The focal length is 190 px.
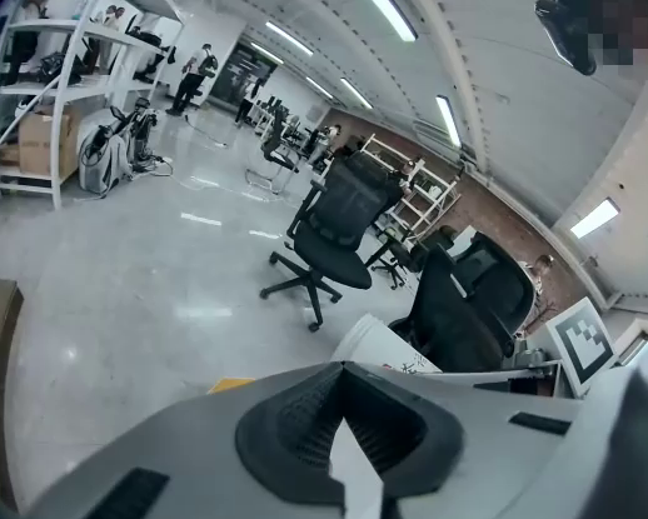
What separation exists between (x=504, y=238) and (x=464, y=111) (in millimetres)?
2616

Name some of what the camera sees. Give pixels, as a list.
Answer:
- pale floor (123, 294)
- paper cup (384, 347)

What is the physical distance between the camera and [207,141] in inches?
101.32

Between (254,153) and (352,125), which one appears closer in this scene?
(254,153)

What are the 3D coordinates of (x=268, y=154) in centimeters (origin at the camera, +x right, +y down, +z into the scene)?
(-69.7, -130.0, 216.0)

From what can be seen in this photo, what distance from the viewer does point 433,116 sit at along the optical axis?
3220 mm

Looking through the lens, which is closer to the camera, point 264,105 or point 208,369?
point 208,369

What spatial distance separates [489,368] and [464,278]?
27.4 centimetres

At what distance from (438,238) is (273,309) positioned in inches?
96.15

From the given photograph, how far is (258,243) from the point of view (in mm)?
1548

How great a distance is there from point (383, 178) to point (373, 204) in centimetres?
23.8

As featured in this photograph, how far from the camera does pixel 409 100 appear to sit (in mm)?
3310

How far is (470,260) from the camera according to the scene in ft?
1.524

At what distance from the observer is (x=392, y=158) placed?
4.676 metres

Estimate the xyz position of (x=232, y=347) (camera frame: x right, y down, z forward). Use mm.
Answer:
(-456, 423, 830)

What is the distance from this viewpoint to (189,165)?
5.826 feet

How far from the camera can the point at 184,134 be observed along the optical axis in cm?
231.2

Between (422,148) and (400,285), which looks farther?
(422,148)
